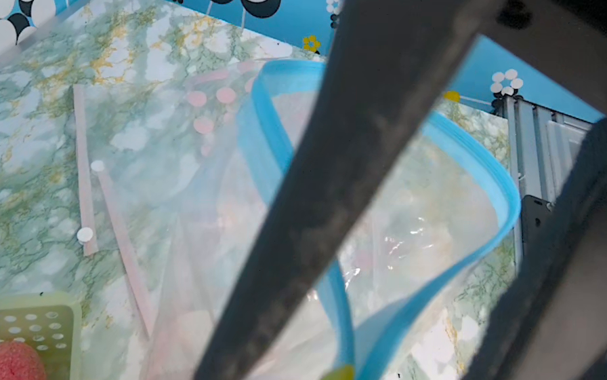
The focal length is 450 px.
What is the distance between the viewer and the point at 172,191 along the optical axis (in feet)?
1.727

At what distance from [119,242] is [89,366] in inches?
4.92

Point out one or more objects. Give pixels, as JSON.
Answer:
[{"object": "zipper track", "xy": [508, 192]}]

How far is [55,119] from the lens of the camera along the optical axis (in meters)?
0.550

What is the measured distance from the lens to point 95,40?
26.34 inches

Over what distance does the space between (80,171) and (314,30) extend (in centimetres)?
48.7

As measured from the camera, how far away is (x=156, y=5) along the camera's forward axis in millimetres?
770

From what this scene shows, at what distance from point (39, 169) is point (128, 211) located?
4.79 inches

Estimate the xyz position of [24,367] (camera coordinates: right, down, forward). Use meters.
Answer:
(-0.207, 0.123, 0.313)

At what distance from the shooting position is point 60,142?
52.9 cm

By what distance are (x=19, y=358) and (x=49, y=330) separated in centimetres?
3.2

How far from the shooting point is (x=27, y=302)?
0.321 meters

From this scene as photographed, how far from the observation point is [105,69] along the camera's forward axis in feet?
2.074

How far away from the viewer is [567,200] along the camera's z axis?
86 millimetres

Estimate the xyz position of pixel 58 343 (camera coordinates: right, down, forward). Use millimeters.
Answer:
(-206, 121, 360)
